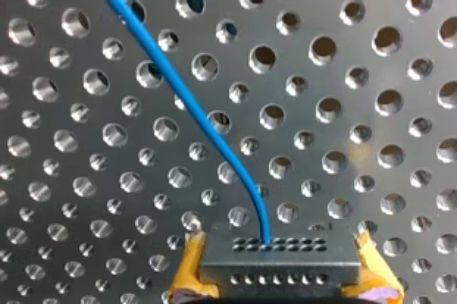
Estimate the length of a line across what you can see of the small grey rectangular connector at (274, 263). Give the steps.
Real size: about 4.0 cm
Endpoints: (202, 263), (359, 265)
Size in pixels = sqrt((359 - 202)^2 + (265 - 263)^2) = 157 px
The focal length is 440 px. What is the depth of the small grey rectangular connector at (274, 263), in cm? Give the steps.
Distance = focal length * real size / size in pixels = 440 * 4.0 / 157 = 11.2 cm
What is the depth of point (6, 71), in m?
0.159
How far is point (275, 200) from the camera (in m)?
0.173
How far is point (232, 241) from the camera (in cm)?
12.3
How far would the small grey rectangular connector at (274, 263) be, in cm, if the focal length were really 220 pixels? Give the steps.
Distance = focal length * real size / size in pixels = 220 * 4.0 / 157 = 5.6 cm
